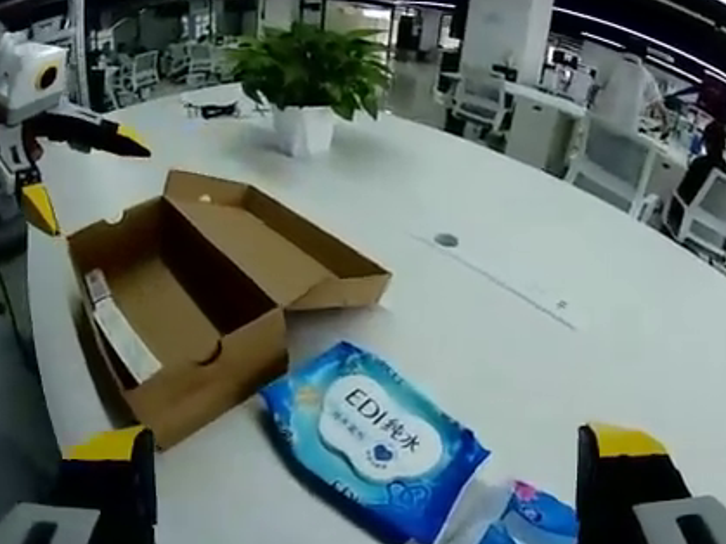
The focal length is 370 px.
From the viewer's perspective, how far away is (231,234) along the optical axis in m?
0.42

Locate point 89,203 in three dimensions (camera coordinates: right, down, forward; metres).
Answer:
(-0.583, -0.147, 0.610)

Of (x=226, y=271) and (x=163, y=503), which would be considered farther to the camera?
(x=226, y=271)

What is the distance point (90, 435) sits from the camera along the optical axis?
258 millimetres

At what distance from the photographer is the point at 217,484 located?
254 mm

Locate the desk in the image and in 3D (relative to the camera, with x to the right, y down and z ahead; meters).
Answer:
(572, 314), at (0.301, 0.061, 0.462)

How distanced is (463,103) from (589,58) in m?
3.83

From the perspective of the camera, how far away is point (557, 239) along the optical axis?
0.63 m

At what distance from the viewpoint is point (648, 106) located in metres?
1.78

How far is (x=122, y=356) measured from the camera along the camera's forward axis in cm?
26.8

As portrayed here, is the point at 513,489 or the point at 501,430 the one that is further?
the point at 501,430

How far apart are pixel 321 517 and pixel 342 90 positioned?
0.76 metres

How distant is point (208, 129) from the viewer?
1.01m

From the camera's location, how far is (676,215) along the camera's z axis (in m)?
1.65

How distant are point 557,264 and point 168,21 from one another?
691.5 centimetres

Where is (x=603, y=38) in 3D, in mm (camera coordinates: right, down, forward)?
(4098, -3996, 4275)

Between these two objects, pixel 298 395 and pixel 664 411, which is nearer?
pixel 298 395

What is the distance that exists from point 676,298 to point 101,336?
89.5cm
